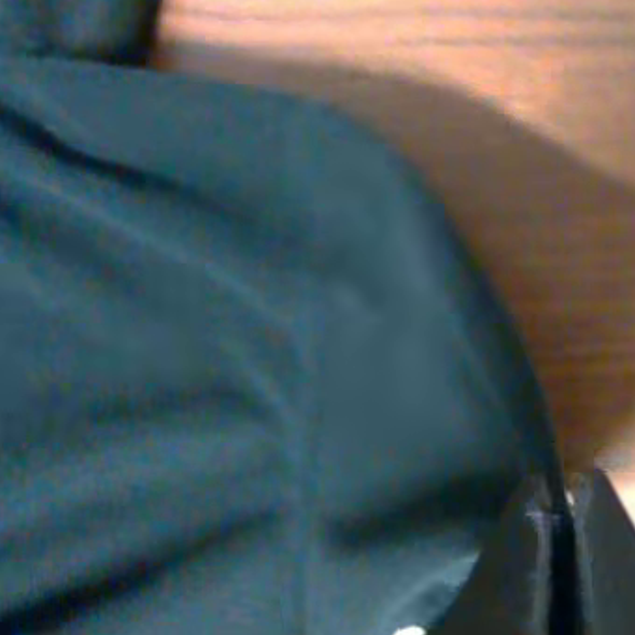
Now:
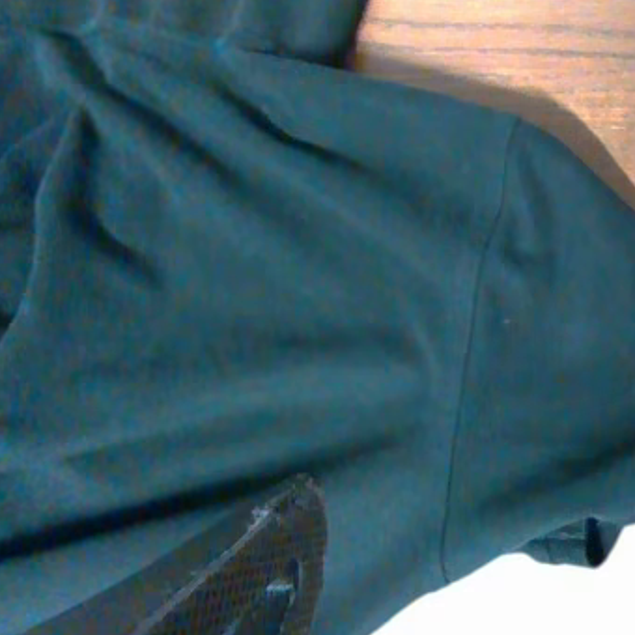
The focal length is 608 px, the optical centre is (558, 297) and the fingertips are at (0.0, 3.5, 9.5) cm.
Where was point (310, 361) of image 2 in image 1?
[146, 432]
